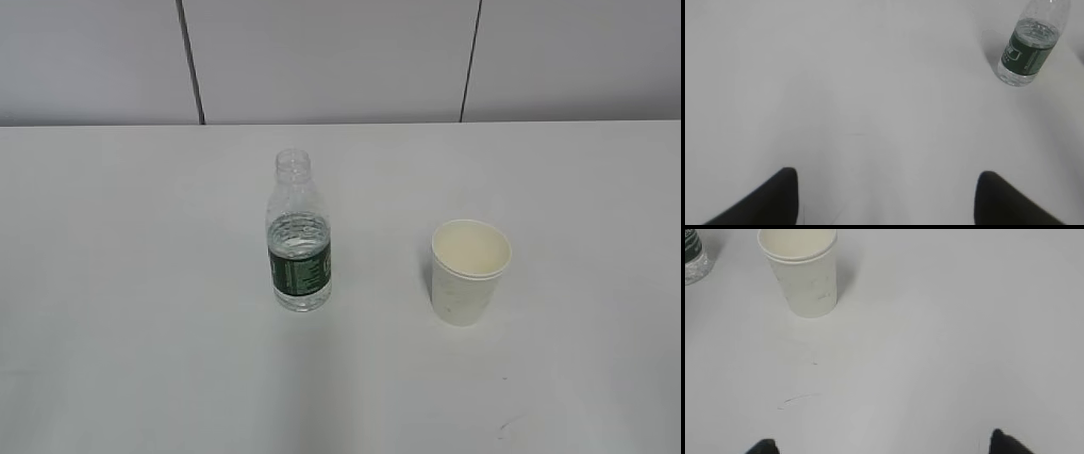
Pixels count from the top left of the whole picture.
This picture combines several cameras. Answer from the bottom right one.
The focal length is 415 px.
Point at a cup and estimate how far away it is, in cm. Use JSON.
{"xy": [803, 262], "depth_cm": 36.5}
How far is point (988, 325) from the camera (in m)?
0.443
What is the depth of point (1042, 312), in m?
0.453
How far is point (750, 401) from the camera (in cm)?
39.2
